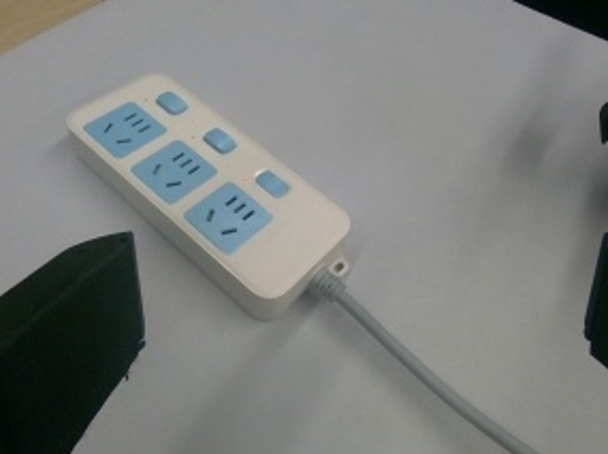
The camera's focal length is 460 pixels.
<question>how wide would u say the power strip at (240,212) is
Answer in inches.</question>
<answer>Around 3 inches.</answer>
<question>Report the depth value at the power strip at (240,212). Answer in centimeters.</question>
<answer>Around 24 centimeters.</answer>
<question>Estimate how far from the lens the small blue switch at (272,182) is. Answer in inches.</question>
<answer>Around 10 inches.</answer>
